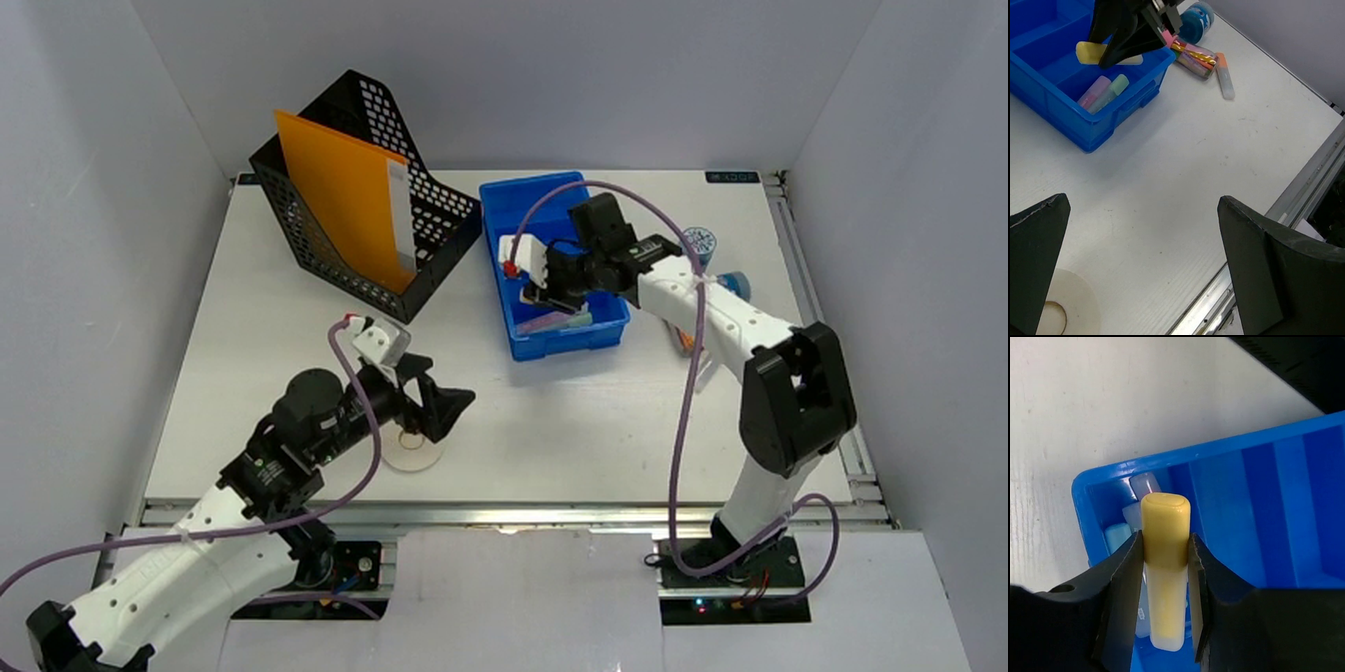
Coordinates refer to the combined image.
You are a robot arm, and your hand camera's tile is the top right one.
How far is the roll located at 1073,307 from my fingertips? 0.214 m.
